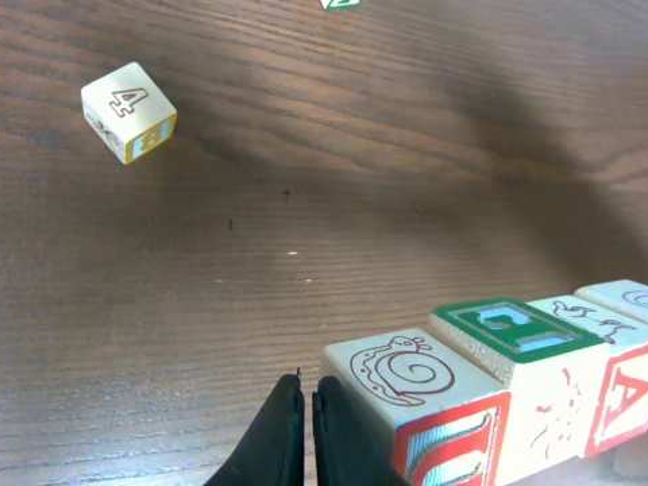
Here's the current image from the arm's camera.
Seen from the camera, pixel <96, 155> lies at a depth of 21.3 centimeters.
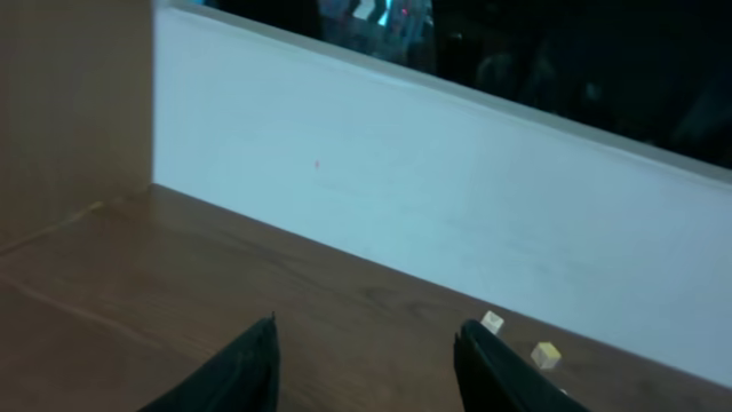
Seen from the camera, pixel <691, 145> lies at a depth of 67.9 centimeters.
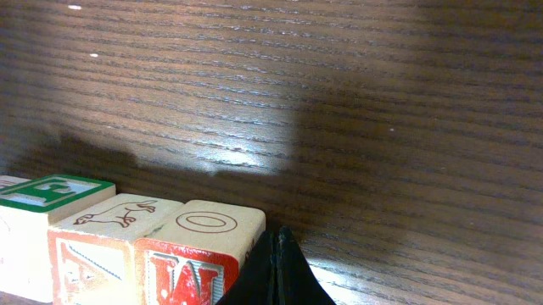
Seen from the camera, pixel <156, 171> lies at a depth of 10.3 centimeters.
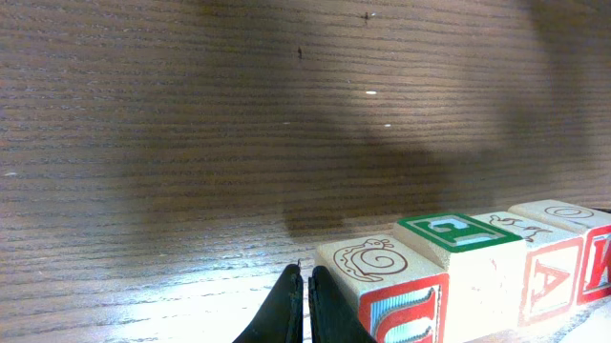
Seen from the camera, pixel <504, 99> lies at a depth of 17.3 centimeters.
